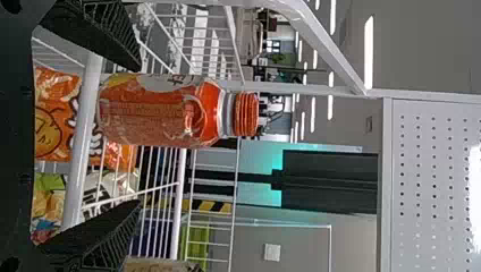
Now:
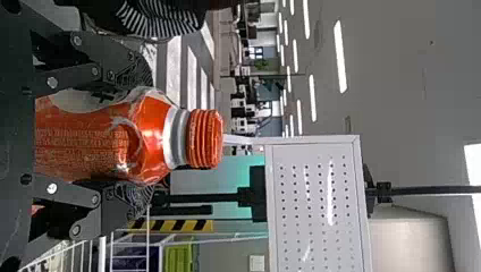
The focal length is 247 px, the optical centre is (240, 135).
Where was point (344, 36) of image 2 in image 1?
[375, 35]
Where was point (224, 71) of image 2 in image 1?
[241, 60]
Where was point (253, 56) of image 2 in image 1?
[270, 49]
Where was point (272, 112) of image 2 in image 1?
[284, 108]
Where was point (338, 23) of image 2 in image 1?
[371, 20]
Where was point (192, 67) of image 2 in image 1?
[214, 51]
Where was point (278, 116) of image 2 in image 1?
[289, 112]
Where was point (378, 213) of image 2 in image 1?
hidden
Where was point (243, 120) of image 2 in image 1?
hidden
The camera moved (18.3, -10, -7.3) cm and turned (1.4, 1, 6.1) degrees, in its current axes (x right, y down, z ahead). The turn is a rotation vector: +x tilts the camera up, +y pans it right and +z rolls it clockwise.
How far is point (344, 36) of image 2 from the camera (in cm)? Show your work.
Same point in image 1: (375, 35)
Lens distortion: small
Without the rotation = (375, 35) rotated by (-1.4, -1, -6.1) degrees = (357, 30)
Disparity in x = 357 - 344 = 13 px
Pixels from centre = 357 - 240 = 117 px
Depth = (focal length * move right - pixels from centre * move ahead) / disparity = (247 * 18.3 - 117 * (-7.3)) / 13 = (4520.1 - (-854.1)) / 13 = 5374.2 / 13 = 413.4 cm
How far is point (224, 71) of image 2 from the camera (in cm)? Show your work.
Same point in image 1: (241, 60)
Lens distortion: small
Without the rotation = (241, 60) rotated by (-1.4, -1, -6.1) degrees = (229, 67)
Disparity in x = 229 - 224 = 5 px, too small to triangulate
Estimated depth ≈ 740.3 cm
